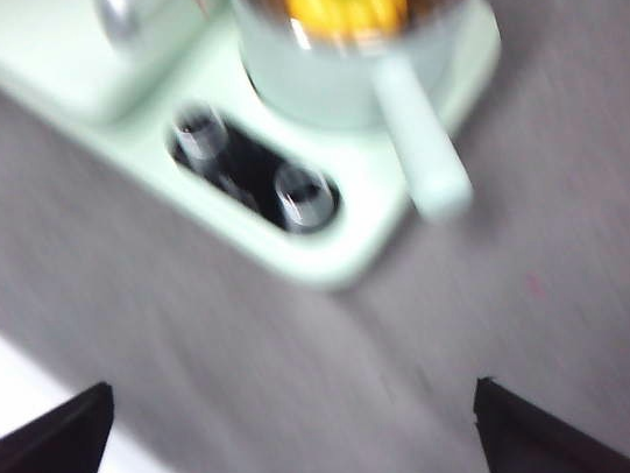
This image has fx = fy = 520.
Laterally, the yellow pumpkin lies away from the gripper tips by 0.032 metres right.
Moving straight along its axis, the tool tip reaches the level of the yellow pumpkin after 0.273 metres.
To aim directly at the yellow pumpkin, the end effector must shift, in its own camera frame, up.
